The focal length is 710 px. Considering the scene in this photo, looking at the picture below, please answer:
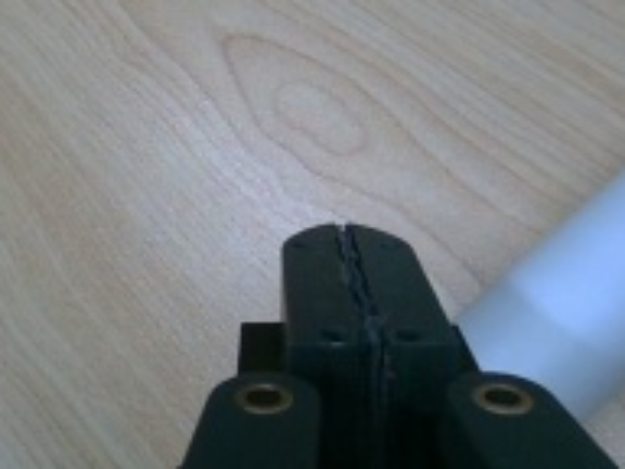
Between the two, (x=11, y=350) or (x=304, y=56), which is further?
(x=304, y=56)

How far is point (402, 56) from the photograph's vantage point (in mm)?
157

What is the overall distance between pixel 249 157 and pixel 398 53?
0.134 ft

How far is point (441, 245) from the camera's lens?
13.7 cm

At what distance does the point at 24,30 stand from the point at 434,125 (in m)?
0.105

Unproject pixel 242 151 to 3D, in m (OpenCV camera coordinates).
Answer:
(-0.015, -0.018, 0.151)

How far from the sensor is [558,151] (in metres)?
0.142

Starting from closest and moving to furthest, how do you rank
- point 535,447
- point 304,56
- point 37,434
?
1. point 535,447
2. point 37,434
3. point 304,56

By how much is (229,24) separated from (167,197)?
0.047 meters

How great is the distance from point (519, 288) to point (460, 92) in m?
0.062

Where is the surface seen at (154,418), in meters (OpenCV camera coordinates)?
(-0.029, 0.034, 0.129)

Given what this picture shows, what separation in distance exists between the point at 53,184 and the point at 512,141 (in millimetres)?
98

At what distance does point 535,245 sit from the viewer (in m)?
0.132

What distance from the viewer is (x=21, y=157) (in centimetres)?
15.8

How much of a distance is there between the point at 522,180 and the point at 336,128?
0.129ft

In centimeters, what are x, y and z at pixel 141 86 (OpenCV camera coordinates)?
(-4.0, -3.4, 16.2)

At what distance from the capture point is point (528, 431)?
0.222 feet

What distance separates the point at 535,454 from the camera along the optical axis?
0.064m

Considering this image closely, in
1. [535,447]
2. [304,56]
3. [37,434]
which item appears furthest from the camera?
[304,56]

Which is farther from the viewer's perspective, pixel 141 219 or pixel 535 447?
pixel 141 219

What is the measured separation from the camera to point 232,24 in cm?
16.7

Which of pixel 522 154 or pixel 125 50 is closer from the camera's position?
pixel 522 154

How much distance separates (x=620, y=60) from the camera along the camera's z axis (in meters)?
0.149
